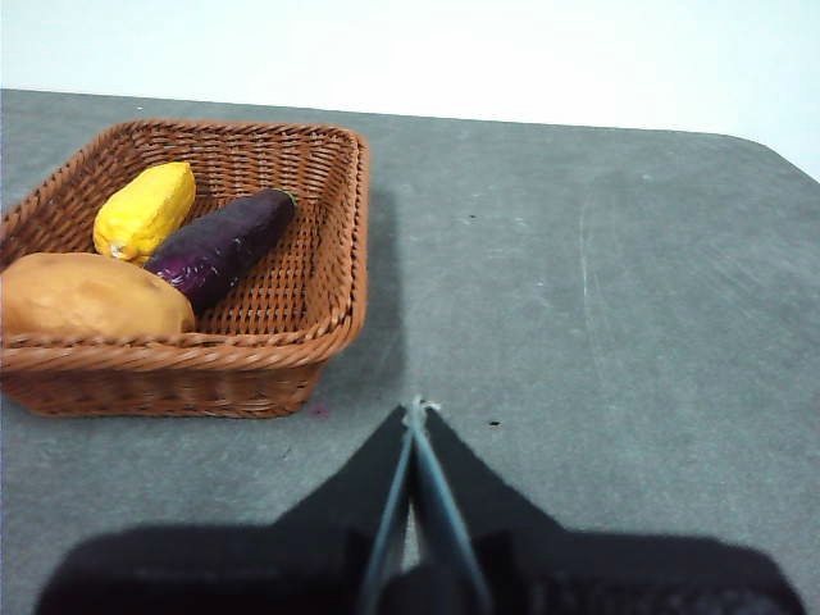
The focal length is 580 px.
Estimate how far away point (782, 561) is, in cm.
24.1
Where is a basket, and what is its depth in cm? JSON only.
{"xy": [254, 358], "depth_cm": 23.0}
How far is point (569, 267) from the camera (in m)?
0.43
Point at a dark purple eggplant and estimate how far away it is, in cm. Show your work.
Location: (203, 256)
Opposite edges: (202, 217), (253, 266)
Apparent size = √((253 − 202)² + (266 − 217)²) = 71 px
True size ≈ 4.1 cm
Depth = focal length × true size ÷ apparent size = 580 × 4.1 ÷ 71 = 33.5 cm
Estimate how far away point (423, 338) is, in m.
0.35
